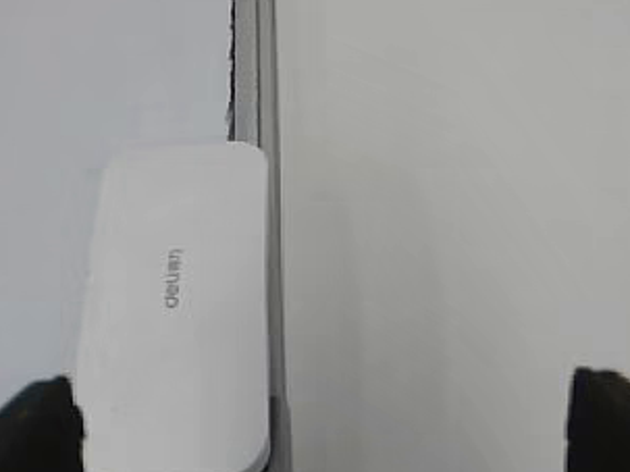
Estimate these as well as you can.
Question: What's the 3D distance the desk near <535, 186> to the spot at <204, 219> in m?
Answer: 0.139m.

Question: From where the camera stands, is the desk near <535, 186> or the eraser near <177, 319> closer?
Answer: The eraser.

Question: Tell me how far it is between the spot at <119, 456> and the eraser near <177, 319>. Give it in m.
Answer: 0.049m.

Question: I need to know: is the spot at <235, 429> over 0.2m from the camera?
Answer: Yes.

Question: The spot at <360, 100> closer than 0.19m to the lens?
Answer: No.

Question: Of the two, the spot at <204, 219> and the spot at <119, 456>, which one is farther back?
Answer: The spot at <204, 219>.

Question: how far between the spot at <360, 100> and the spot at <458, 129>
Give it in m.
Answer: 0.044m.

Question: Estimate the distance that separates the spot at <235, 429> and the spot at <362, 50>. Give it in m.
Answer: 0.206m.

